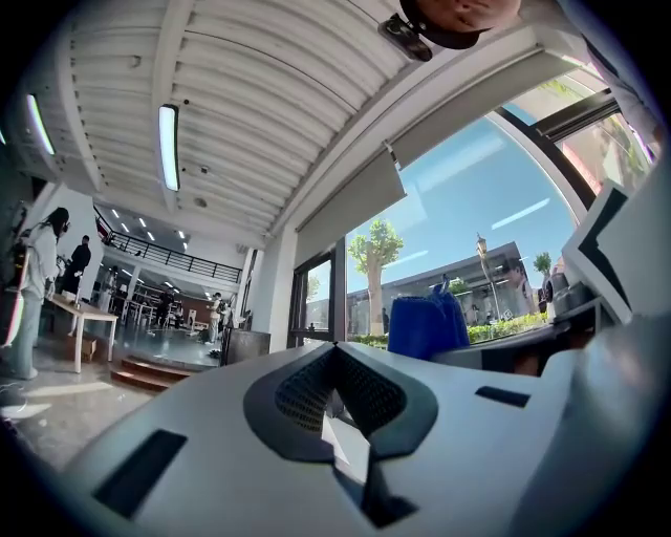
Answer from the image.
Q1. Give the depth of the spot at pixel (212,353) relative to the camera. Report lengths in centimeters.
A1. Roughly 274.8 cm.

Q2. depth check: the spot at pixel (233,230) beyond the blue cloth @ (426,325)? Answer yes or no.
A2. Yes.

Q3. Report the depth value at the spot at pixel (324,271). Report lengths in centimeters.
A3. 190.1 cm, roughly.

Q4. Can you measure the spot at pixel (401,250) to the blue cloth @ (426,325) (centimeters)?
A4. 125.6 cm

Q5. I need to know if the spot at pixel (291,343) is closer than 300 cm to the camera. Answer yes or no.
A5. Yes.

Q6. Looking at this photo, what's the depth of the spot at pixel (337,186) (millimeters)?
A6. Depth: 1753 mm.

